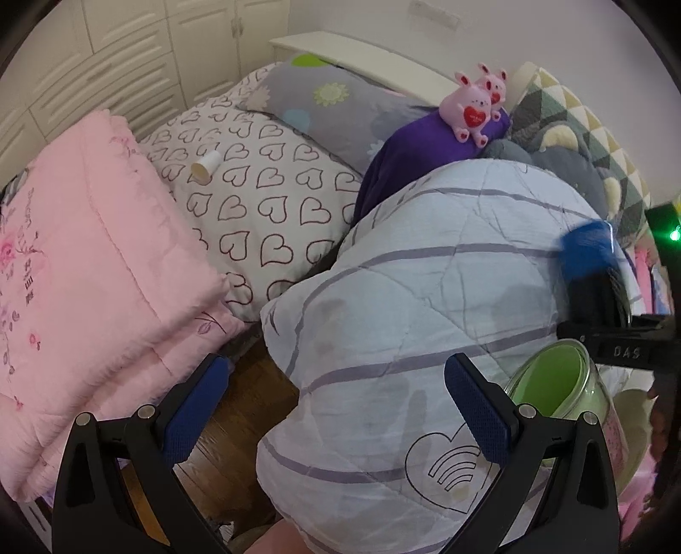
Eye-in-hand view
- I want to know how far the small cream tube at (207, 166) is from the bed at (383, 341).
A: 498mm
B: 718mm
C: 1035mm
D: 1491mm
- B
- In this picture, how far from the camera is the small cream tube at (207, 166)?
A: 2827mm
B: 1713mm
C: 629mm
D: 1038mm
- C
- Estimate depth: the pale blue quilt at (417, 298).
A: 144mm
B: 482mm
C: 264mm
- A
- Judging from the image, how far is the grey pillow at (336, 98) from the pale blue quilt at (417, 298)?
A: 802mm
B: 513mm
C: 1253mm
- A
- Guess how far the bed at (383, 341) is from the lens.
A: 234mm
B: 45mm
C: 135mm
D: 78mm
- C
